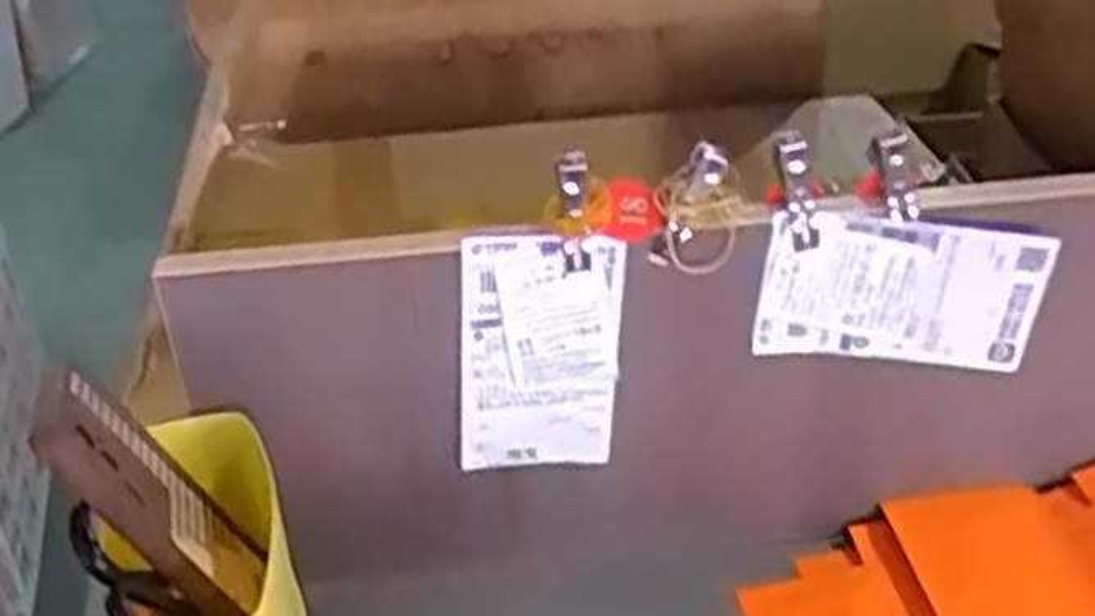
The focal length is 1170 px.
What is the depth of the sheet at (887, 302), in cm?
55.8
